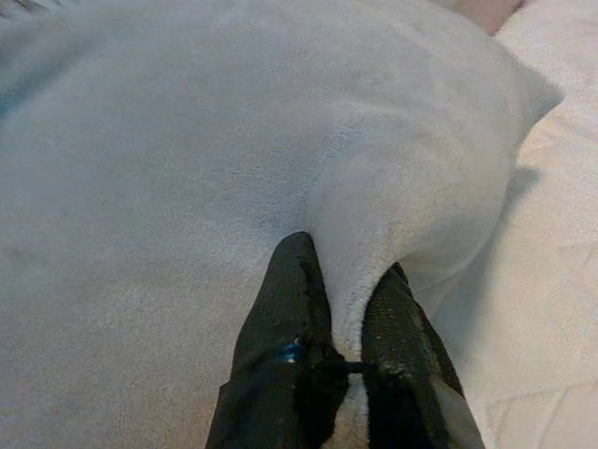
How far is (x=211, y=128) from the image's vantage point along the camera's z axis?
121 millimetres

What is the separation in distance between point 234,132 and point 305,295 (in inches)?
2.78

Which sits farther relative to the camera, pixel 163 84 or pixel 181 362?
pixel 163 84

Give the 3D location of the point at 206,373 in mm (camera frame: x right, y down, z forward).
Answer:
(-21, 34, 88)

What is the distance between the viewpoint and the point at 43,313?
10.3cm

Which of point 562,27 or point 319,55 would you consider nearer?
point 319,55

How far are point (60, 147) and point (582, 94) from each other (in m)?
0.511

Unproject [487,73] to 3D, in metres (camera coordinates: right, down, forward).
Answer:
(0.092, -0.072, 0.185)

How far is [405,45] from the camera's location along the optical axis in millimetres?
150

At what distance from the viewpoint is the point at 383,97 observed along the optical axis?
0.395 feet

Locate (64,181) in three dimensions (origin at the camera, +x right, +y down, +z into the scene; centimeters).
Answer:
(-7.6, -1.4, 12.6)

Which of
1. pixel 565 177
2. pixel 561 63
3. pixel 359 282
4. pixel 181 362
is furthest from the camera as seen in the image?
pixel 561 63

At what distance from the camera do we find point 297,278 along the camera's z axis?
0.226ft

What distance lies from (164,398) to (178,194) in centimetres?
5.6

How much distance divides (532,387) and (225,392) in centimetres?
23.3

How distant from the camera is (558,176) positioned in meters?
0.346

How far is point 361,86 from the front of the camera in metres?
0.124

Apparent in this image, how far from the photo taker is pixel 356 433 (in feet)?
0.196

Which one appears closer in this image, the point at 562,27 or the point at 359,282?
the point at 359,282

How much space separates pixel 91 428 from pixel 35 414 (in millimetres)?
16

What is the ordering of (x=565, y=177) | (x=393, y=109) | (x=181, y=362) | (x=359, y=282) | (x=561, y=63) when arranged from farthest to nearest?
(x=561, y=63) → (x=565, y=177) → (x=393, y=109) → (x=181, y=362) → (x=359, y=282)

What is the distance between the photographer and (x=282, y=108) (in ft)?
0.392
